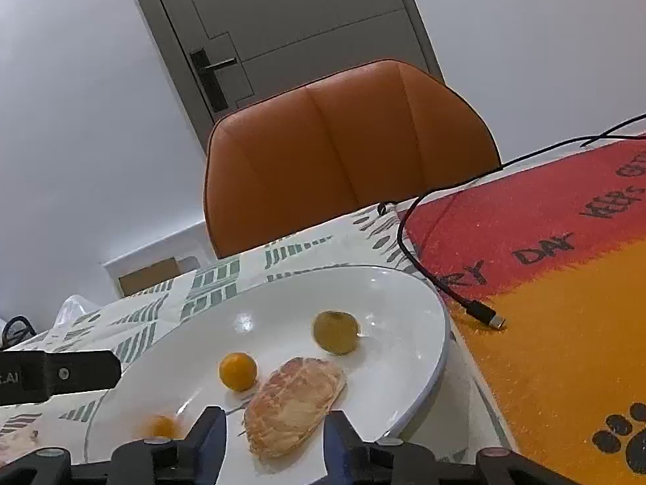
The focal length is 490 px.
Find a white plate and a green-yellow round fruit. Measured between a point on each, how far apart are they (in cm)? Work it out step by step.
White plate: pixel (410, 328), depth ~ 24.9 cm
Green-yellow round fruit: pixel (334, 331), depth ~ 28.1 cm
Difference in the image plane ~ 3.6 cm
Depth difference = 28.1 - 24.9 = 3.2 cm
Straight-line distance = sqrt(difference in the image plane**2 + depth difference**2) = sqrt(3.6**2 + 3.2**2) = 4.8 cm
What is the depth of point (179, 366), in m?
0.322
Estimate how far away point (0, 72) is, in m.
1.525
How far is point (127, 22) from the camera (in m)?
1.473
